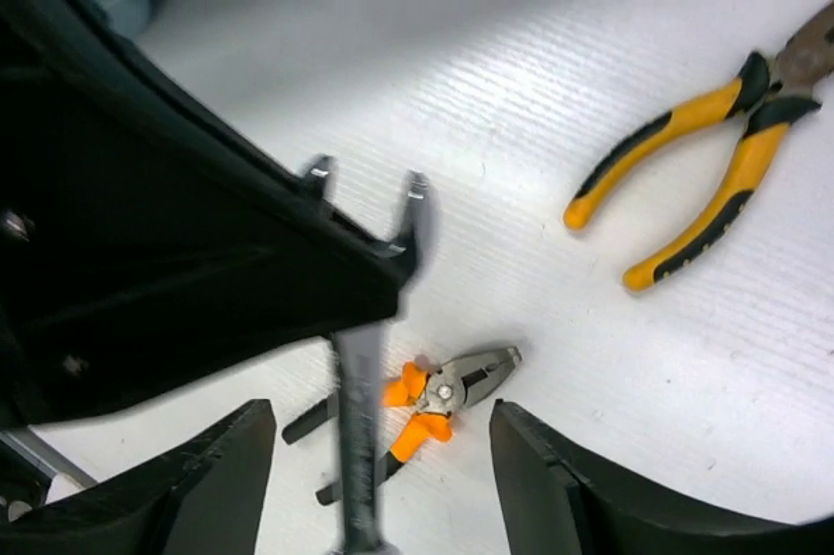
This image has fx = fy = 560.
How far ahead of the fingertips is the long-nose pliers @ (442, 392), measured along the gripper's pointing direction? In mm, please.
77 mm
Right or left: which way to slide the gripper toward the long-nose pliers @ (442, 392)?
Right
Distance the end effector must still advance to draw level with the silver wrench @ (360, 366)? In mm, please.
12 mm
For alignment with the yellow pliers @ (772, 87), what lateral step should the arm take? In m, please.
Right: 0.152 m
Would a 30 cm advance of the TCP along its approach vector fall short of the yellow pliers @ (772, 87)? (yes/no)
No
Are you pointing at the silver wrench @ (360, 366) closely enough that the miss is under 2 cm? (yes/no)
Yes
